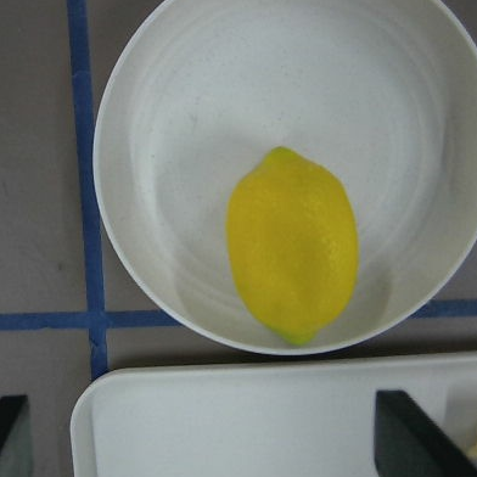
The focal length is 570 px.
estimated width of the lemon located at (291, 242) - 0.07 metres
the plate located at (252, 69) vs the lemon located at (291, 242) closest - The lemon
